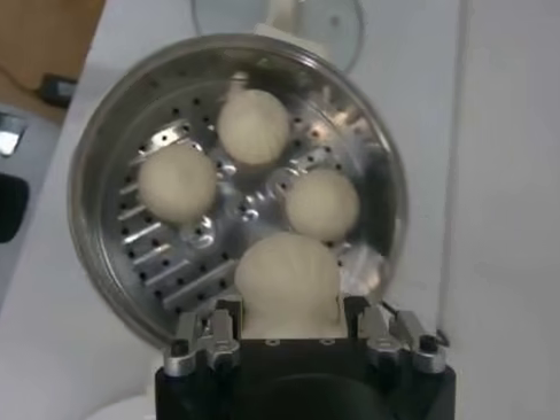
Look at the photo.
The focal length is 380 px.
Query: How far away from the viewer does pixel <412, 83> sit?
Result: It's about 25.8 in away.
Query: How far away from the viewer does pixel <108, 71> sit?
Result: It's about 22.0 in away.
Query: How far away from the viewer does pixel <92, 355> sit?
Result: It's about 18.3 in away.
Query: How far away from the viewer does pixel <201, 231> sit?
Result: It's about 15.0 in away.
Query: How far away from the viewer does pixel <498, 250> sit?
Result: It's about 23.9 in away.
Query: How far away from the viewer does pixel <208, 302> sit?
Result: It's about 14.4 in away.
